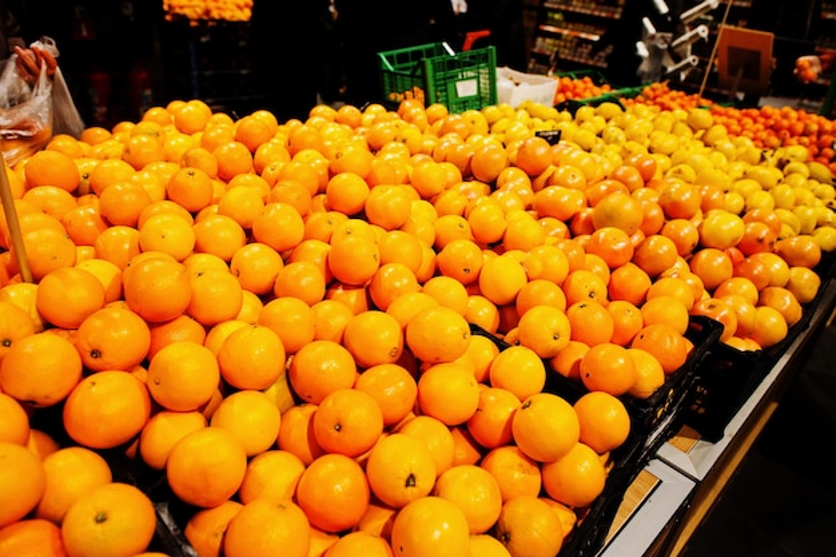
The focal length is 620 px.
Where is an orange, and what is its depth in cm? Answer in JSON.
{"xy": [107, 409], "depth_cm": 54.2}
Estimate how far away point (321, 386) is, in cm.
60.7
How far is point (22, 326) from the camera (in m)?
0.574
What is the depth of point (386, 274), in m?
0.706
